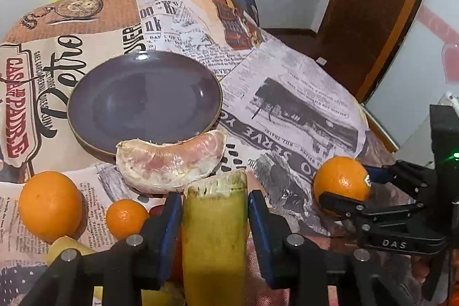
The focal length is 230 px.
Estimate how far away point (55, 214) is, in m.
0.138
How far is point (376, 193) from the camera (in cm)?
24.2
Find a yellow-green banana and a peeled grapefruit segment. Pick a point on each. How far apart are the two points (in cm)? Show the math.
Yellow-green banana: pixel (214, 255), depth: about 10.0 cm
Peeled grapefruit segment: pixel (171, 165), depth: about 19.8 cm
Offset in the image plane: about 5.2 cm
Depth offset = 19.8 - 10.0 = 9.8 cm
Distance = sqrt(offset in the image plane^2 + depth offset^2) = sqrt(5.2^2 + 9.8^2) = 11.1 cm
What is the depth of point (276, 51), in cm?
41.3
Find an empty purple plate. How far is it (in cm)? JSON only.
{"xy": [142, 103], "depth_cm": 27.1}
